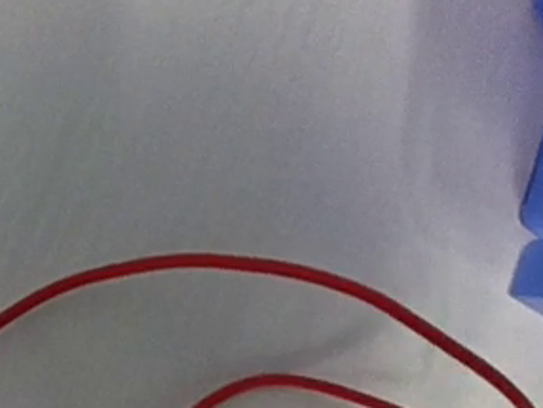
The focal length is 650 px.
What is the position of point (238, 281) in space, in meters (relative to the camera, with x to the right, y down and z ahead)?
(-0.005, 0.012, 0.099)

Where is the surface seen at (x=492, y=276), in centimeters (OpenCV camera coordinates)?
(4.1, 1.2, 11.4)

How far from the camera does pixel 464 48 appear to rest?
116 mm

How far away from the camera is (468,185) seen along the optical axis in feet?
0.374

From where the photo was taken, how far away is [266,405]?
0.326ft

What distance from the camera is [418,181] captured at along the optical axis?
0.363 ft

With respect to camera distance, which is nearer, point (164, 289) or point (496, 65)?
point (164, 289)

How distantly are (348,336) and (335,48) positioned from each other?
1.88 inches

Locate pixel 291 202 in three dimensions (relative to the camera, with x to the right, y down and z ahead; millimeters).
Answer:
(3, 0, 103)

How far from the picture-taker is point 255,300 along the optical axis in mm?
100

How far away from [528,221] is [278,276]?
0.161 feet

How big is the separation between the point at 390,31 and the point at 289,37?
19mm

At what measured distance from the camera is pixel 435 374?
0.359ft

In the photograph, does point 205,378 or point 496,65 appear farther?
point 496,65

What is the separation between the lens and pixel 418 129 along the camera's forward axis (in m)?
0.112

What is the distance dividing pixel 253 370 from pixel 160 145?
0.124 ft

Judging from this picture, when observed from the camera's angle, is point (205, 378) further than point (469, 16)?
No

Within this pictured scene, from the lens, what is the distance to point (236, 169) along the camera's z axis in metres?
0.101

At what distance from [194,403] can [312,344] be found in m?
0.021

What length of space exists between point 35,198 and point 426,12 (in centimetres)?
7.6

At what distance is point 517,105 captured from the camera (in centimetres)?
11.9
